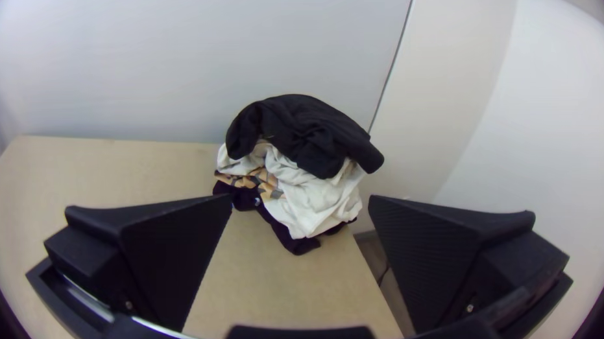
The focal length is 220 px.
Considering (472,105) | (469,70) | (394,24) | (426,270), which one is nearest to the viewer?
(426,270)

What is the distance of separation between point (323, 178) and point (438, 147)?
1.05m

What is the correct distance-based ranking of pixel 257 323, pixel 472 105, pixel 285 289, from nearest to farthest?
1. pixel 257 323
2. pixel 285 289
3. pixel 472 105

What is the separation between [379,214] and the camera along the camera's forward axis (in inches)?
3.82

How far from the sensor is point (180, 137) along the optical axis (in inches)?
23.44

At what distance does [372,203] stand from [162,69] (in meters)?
0.60

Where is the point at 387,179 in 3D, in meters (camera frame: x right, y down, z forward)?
(0.435, 0.060, 1.081)

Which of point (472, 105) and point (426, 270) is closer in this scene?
point (426, 270)

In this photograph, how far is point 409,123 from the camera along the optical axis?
0.87 m

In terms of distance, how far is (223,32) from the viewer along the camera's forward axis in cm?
45.8

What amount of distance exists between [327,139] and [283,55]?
1.201 ft

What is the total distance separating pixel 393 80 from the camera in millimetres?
706

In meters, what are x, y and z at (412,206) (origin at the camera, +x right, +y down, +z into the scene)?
(0.040, 0.014, 0.072)

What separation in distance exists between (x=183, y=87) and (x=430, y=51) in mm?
866

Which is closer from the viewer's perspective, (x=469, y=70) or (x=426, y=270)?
(x=426, y=270)

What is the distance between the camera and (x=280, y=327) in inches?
10.81

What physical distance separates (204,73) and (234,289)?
1.679 feet

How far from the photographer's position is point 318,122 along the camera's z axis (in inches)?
13.32

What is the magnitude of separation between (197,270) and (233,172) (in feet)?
1.11

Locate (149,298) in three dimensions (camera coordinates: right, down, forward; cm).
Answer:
(-4.5, 4.1, 4.7)

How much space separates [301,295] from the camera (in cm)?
32.5

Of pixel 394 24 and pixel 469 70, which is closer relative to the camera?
pixel 394 24

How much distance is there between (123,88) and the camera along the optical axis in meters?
0.44
